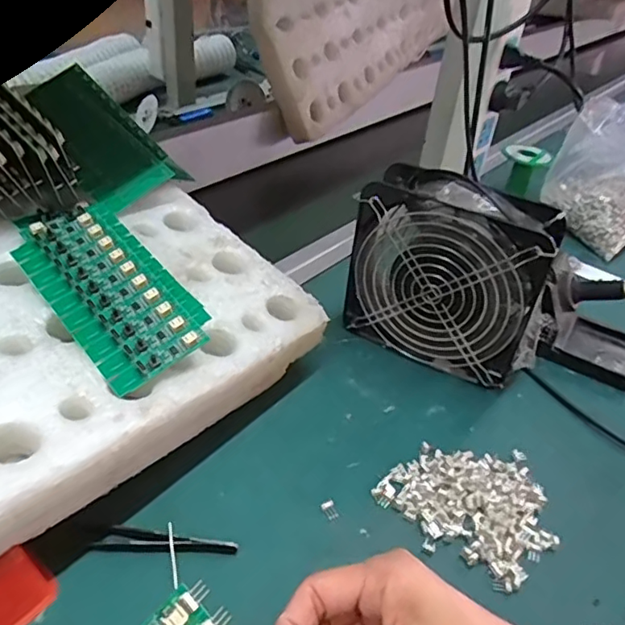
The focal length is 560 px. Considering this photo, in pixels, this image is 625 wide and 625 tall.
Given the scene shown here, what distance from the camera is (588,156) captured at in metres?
0.71

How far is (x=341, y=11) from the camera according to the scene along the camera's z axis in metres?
0.77

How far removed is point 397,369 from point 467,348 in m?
0.06

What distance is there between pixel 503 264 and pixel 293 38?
0.47 metres

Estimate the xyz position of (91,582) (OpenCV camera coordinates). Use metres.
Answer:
(-0.126, 0.154, 0.320)

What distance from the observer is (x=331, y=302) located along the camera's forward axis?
1.792ft

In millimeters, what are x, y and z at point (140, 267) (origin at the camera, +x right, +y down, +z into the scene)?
(-114, -30, 372)

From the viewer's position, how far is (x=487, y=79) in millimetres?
590

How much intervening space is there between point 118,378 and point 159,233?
0.519 ft

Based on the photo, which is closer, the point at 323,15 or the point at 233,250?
the point at 233,250

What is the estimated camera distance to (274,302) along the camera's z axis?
1.420 ft

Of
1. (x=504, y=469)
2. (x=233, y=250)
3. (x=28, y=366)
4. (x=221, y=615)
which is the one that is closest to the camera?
(x=221, y=615)

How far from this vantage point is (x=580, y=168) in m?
0.74

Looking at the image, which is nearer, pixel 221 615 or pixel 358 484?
pixel 221 615

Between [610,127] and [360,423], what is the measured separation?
479 mm

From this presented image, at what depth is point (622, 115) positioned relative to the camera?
2.152 ft

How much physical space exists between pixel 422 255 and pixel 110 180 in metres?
0.26

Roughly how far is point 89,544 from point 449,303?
30.2cm

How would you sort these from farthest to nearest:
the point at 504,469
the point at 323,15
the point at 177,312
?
the point at 323,15 → the point at 504,469 → the point at 177,312

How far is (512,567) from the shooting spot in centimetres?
34.4

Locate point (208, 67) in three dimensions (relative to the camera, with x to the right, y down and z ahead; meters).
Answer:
(-0.198, -0.465, 1.067)

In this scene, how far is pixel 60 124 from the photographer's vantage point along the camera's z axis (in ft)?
1.56

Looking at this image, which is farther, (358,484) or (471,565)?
(358,484)
